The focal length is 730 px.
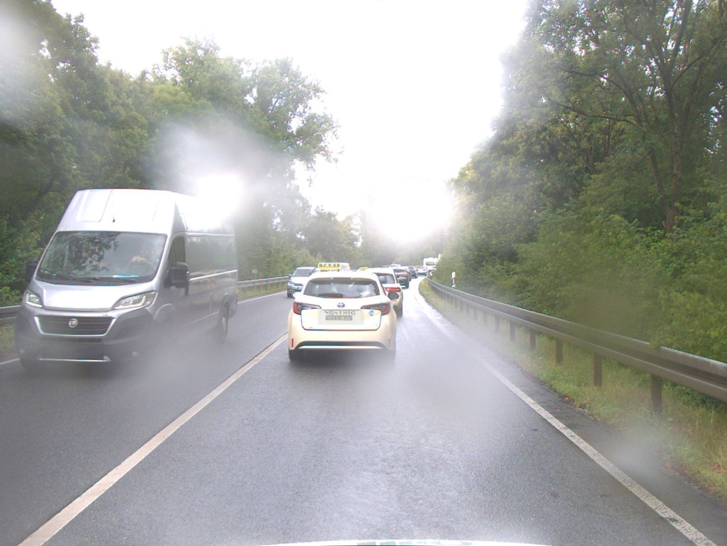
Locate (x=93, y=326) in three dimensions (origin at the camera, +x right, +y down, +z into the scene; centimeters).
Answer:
(-396, 74, 1085)

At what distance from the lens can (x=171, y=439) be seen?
21.6ft

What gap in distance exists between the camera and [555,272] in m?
17.6

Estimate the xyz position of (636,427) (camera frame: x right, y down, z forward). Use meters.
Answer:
(2.48, 1.34, 6.63)

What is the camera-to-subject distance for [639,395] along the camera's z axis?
876cm

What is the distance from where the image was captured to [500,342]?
13.8 metres

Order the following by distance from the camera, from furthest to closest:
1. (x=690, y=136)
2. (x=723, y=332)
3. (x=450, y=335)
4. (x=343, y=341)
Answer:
(x=690, y=136)
(x=450, y=335)
(x=343, y=341)
(x=723, y=332)

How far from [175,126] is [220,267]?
20.8 m

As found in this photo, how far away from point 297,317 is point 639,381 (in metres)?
4.95

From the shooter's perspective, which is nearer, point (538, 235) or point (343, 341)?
point (343, 341)

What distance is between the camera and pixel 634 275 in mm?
12919

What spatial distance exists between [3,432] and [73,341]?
4197 mm

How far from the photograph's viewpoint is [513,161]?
93.6 feet

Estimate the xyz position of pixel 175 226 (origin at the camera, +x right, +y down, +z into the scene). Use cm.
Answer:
(-311, -73, 1220)

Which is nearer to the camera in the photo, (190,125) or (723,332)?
(723,332)

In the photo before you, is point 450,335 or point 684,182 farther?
point 684,182

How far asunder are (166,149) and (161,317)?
24.2 meters

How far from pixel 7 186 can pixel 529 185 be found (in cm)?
1787

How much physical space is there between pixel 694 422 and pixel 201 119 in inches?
1377

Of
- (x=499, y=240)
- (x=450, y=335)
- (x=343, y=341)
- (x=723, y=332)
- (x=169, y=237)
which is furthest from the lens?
(x=499, y=240)

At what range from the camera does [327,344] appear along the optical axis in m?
11.1

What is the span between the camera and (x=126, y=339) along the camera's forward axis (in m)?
10.7

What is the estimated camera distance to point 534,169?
30348 millimetres
